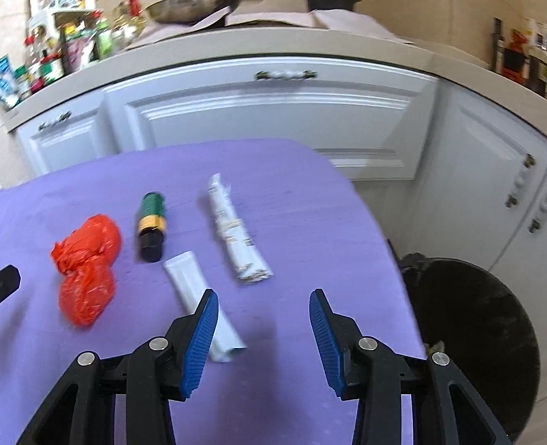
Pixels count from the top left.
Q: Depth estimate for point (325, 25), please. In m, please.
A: 0.428
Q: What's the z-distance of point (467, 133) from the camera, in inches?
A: 17.2
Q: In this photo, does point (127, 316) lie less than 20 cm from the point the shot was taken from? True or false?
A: true
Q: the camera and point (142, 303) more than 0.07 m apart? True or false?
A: true
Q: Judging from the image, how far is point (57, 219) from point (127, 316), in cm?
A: 20.1
